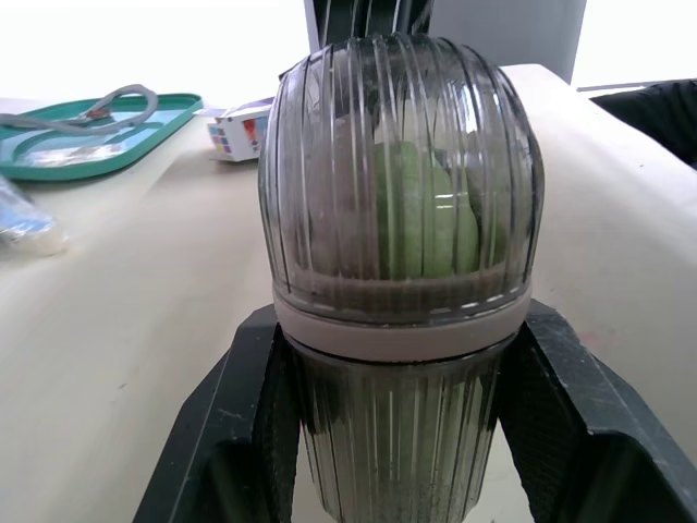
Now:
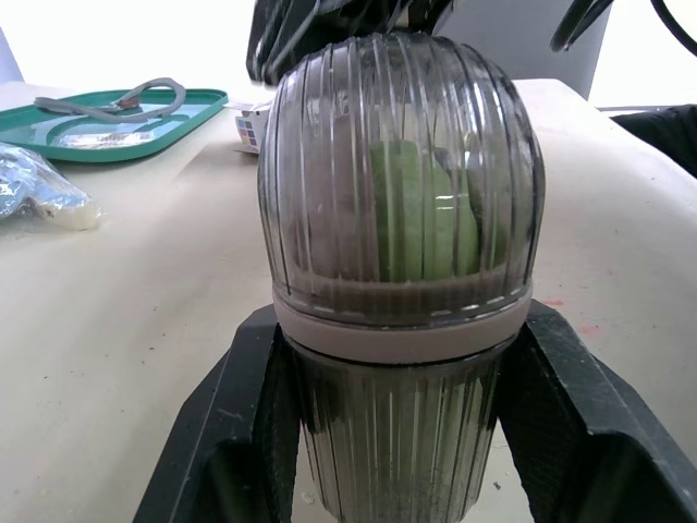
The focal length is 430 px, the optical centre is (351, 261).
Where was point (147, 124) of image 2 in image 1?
[119, 135]
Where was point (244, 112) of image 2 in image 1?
[216, 119]
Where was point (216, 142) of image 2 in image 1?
[189, 151]
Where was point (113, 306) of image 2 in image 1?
[81, 340]
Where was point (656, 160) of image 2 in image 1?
[644, 146]
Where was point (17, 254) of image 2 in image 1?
out of view
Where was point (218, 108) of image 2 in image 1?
[189, 115]
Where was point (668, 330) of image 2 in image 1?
[668, 335]
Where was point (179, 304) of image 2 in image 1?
[151, 334]
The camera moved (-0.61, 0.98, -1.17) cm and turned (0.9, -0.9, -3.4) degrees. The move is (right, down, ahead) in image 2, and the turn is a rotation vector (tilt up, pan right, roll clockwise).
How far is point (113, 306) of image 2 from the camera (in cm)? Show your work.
Same point in image 1: (81, 340)
Lens distortion: small
Without the rotation = (81, 340) rotated by (-0.9, 0.9, 3.4) degrees = (85, 330)
Shift in x = 85 − 113 = -28 px
Pixels from centre = 85 − 351 = -266 px
Depth = (focal length × move right − pixels from centre × move ahead) ÷ shift = (430 × (-0.61) − (-266) × (-1.17)) ÷ (-28) = (-262.3 − 311.22) ÷ (-28) = -573.52 ÷ (-28) = 20.5 cm
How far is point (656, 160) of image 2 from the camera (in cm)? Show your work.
Same point in image 1: (644, 146)
Lens distortion: small
Without the rotation = (644, 146) rotated by (-0.9, 0.9, 3.4) degrees = (659, 170)
Shift in y = 170 − 160 = 10 px
Pixels from centre = 170 − 261 = -91 px
Depth = (focal length × move down − pixels from centre × move ahead) ÷ shift = (430 × 0.98 − (-91) × (-1.17)) ÷ 10 = (421.4 − 106.47) ÷ 10 = 314.93 ÷ 10 = 31.5 cm
